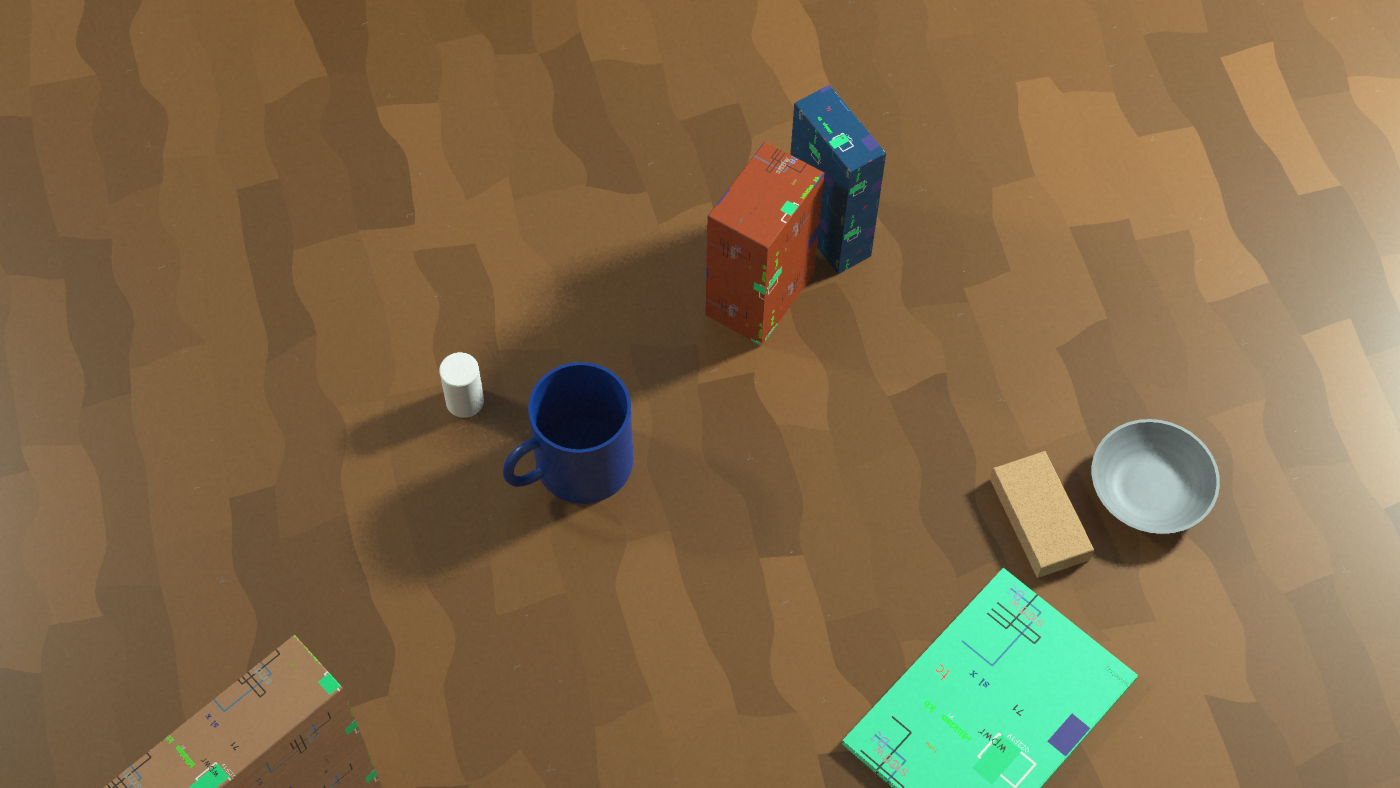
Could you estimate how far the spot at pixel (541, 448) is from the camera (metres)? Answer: 1.87
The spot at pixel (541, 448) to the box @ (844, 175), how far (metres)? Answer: 0.37
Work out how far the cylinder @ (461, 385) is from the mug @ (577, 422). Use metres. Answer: 0.12
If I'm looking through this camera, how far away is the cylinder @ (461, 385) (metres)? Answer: 1.92
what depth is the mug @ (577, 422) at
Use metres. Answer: 1.97
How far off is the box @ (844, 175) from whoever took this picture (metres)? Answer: 1.92
